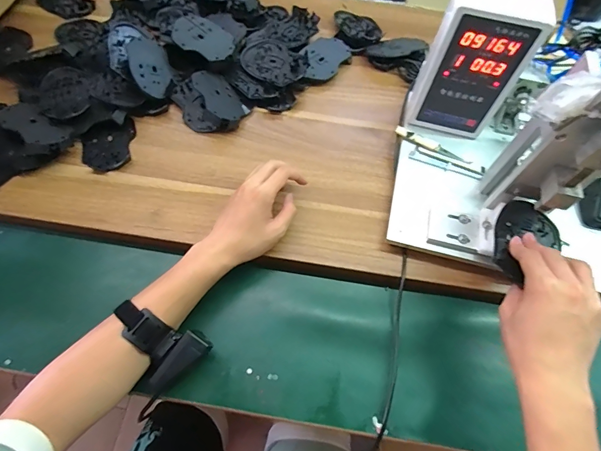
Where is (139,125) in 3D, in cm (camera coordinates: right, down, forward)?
(-24.8, -15.4, 55.6)

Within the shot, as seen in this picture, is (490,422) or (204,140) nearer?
(490,422)

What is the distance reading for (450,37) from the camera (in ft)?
1.44

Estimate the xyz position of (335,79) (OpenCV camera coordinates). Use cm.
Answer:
(6.0, -25.0, 62.7)

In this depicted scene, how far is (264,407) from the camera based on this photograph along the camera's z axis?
1.354 ft

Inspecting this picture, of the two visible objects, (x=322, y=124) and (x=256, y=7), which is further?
(x=256, y=7)

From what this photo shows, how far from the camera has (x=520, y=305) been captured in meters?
0.35

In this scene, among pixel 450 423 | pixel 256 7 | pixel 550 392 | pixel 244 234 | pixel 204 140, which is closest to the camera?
pixel 550 392

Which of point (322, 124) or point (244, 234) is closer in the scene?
point (244, 234)

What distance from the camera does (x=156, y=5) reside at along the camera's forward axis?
0.67m

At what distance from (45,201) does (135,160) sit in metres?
0.13

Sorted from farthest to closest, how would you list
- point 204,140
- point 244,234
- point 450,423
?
point 204,140
point 450,423
point 244,234

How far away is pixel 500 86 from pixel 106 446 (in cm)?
125.0

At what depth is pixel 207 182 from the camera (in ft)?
1.69

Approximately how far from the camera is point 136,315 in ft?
1.27

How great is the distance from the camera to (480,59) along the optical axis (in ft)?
1.48

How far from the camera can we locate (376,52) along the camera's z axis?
645mm

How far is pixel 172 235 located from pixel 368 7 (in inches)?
24.04

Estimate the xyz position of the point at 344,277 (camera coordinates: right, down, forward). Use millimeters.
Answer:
(58, 70, 481)

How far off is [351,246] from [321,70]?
31.9cm

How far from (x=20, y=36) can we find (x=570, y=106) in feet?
2.73

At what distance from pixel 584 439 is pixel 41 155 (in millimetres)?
673

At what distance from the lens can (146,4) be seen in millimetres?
668
